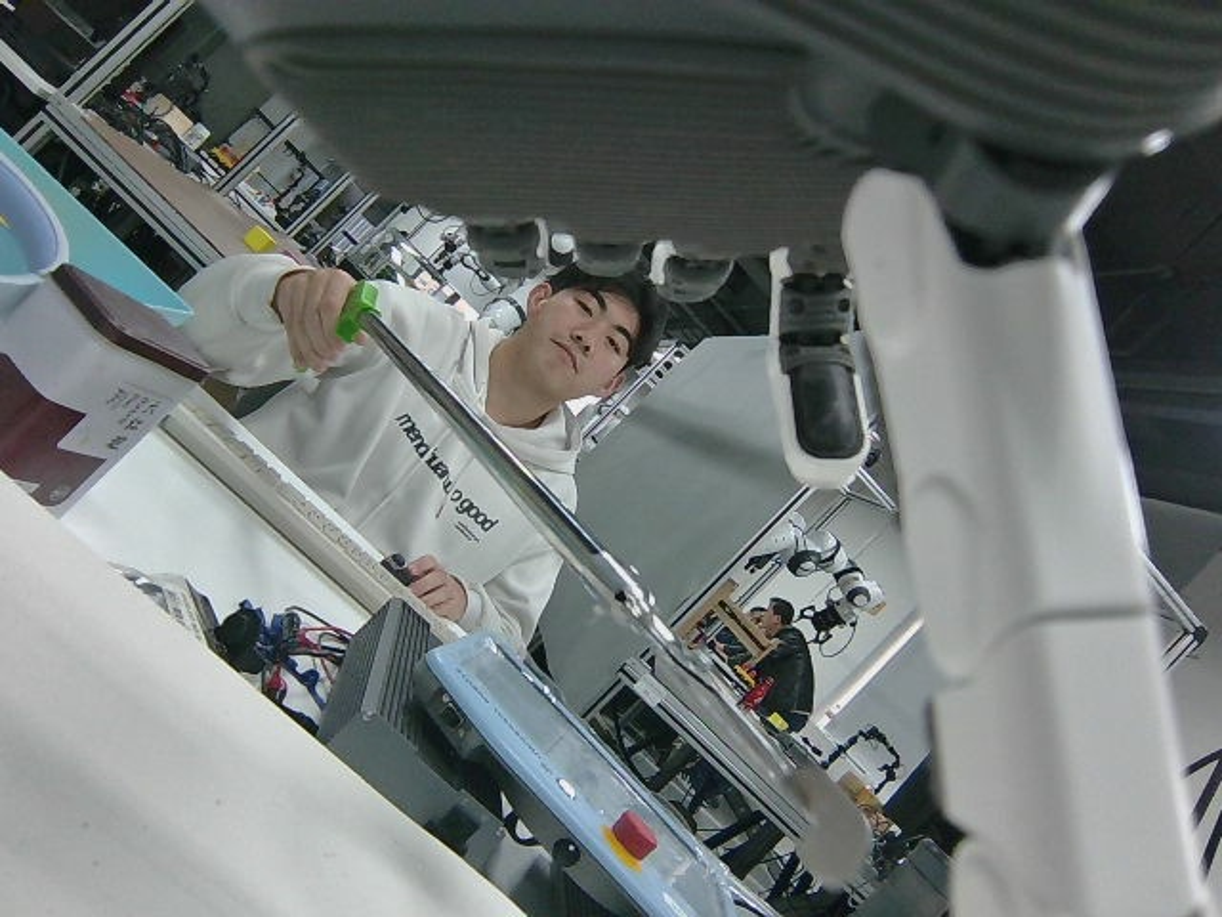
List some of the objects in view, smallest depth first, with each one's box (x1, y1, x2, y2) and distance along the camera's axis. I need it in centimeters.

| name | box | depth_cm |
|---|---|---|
| white and maroon box | [0, 264, 208, 514] | 44.9 |
| blue plastic bowl | [0, 155, 69, 317] | 48.4 |
| light blue control panel | [426, 634, 773, 917] | 58.1 |
| bundle of colored wires | [262, 606, 351, 707] | 69.3 |

